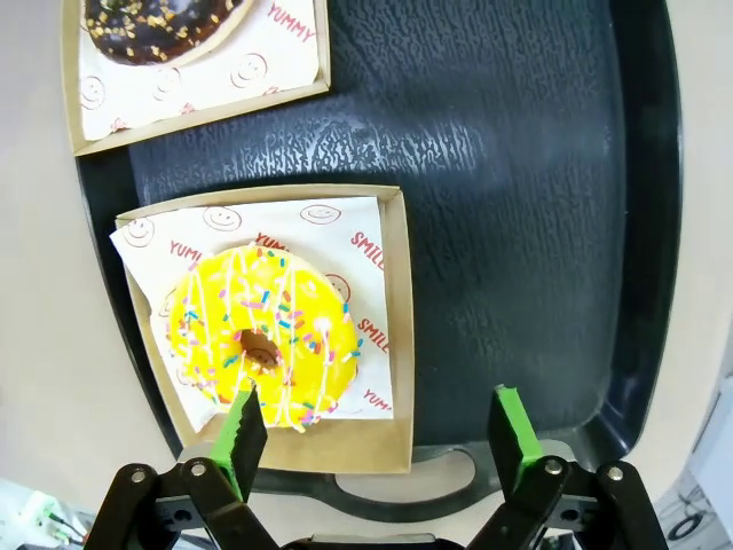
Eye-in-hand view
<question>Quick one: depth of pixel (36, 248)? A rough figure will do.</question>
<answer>Roughly 22 centimeters.</answer>
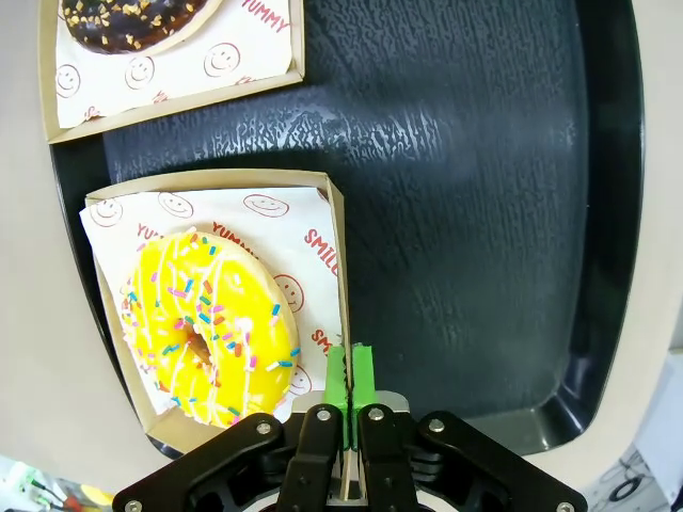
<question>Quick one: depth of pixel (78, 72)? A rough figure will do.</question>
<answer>Roughly 14 centimeters.</answer>
